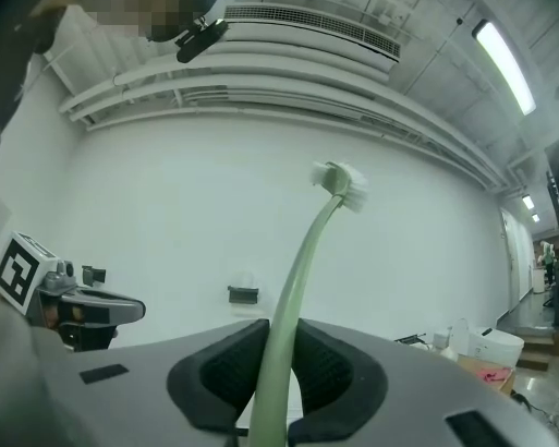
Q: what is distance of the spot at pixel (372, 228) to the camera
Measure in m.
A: 1.2 m
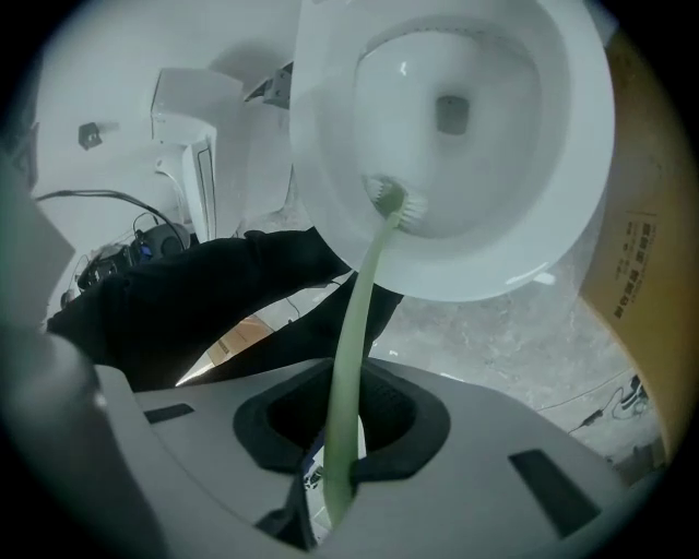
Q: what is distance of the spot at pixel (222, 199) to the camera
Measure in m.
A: 0.5 m
